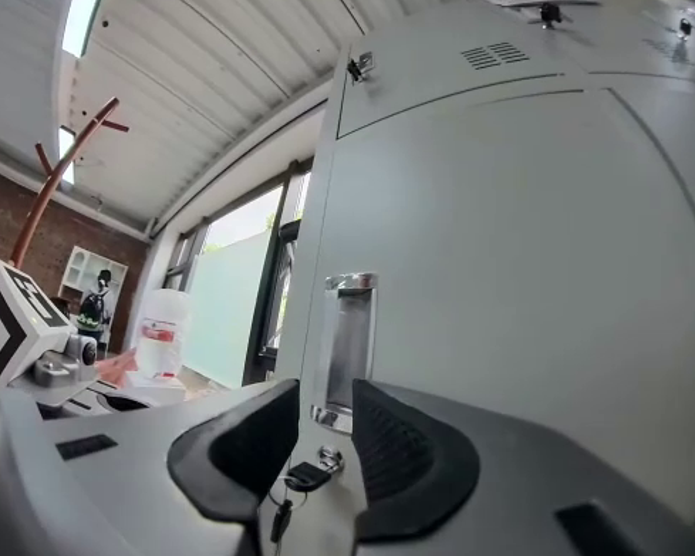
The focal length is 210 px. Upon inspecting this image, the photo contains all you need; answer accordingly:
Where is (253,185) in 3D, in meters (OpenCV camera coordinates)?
(-0.946, -0.957, 1.963)

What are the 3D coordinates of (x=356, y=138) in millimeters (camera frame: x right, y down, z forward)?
(12, -153, 212)

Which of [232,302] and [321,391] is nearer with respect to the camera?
[321,391]

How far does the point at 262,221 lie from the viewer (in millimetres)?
1807

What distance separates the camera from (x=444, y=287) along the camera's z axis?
0.123m

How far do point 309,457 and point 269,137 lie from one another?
1997 mm

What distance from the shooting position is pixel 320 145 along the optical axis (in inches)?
9.62

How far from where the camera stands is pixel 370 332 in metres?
0.137

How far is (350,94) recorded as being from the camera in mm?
258

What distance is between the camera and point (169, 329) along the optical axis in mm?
857

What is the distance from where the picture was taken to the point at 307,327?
0.162 meters

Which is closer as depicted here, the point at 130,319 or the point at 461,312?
the point at 461,312

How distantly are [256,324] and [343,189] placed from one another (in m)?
1.191

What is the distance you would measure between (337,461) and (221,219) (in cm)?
290.2

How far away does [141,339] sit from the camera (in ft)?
2.559

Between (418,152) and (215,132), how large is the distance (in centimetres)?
234.9

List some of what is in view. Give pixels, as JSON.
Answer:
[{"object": "key", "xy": [303, 478]}, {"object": "reddish branched stand", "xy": [41, 204]}]

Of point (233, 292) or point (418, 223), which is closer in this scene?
point (418, 223)
